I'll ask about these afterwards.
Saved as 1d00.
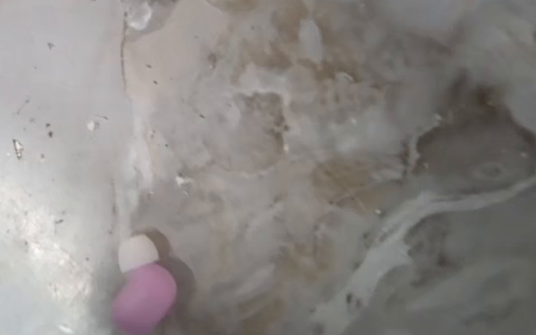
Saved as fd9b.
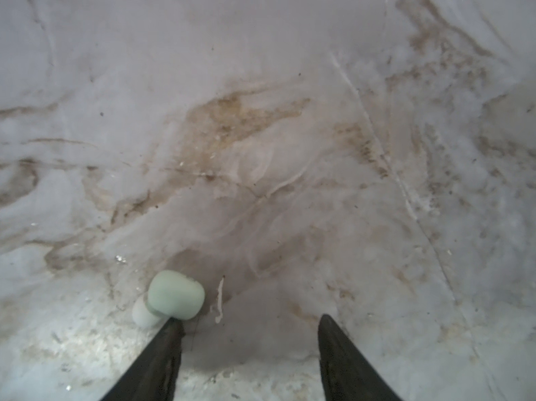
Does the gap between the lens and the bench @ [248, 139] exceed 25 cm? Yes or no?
no
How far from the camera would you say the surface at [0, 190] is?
~8 cm
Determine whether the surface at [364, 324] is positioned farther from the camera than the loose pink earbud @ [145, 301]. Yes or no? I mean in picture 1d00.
yes
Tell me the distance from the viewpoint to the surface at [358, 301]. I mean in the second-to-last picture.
~14 cm
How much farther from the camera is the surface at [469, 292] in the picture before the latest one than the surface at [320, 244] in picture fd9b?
4 cm
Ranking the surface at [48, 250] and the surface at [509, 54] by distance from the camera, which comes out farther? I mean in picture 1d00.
the surface at [509, 54]
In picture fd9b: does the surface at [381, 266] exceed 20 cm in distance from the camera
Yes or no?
no
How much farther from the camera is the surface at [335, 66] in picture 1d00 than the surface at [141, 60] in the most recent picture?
5 cm
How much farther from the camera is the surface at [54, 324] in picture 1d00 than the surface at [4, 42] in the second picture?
4 cm
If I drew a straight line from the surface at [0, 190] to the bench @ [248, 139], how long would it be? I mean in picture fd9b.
~10 cm
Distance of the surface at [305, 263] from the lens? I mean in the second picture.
~11 cm
